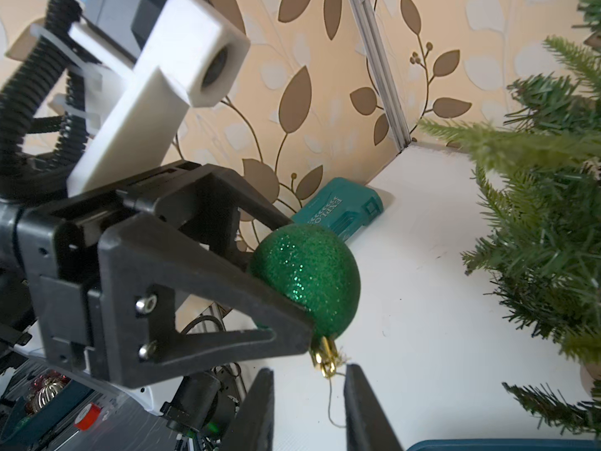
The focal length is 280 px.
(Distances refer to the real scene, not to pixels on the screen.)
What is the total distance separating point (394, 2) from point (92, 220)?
30.29 inches

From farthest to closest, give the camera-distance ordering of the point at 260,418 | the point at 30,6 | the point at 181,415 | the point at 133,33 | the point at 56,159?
the point at 30,6, the point at 181,415, the point at 56,159, the point at 133,33, the point at 260,418

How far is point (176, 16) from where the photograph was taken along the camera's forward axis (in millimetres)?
105

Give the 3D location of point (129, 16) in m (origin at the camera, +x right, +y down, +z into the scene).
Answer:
(-0.065, -0.073, 0.105)

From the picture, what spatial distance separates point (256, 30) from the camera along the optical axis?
63.1 centimetres

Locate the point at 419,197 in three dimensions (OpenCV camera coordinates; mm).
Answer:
(282, -62, 659)

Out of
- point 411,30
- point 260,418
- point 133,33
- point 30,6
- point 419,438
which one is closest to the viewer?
point 260,418

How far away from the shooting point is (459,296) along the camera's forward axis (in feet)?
1.505

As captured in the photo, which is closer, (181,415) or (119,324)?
(119,324)

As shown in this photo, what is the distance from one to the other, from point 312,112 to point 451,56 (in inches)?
13.15

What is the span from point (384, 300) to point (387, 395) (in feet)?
0.505

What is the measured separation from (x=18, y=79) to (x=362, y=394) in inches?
6.36

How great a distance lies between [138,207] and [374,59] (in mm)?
807

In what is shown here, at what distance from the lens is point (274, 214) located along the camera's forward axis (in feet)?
0.562

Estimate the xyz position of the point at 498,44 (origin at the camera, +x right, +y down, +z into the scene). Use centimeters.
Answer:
(36.9, -31.5, 51.8)

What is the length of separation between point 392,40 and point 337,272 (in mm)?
764

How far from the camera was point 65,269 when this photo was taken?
0.358 ft

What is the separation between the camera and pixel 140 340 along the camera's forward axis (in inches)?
4.67

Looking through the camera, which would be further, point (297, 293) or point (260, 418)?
point (297, 293)

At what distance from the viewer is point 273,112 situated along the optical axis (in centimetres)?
70.6

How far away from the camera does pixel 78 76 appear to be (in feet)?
0.382

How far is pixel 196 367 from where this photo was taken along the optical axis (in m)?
0.129

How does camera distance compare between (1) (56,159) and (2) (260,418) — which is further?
(1) (56,159)
